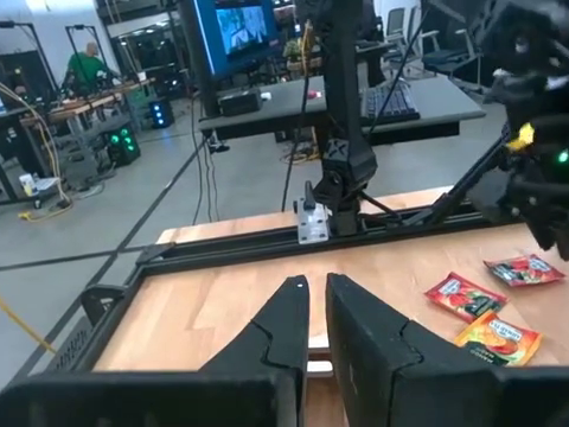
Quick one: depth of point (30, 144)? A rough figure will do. Estimated at 147 inches.
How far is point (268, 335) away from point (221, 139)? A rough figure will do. Looks like 44 inches.
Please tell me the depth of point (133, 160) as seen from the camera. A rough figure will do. Roughly 181 inches.
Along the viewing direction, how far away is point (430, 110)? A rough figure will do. Roughly 41 inches from the viewpoint.
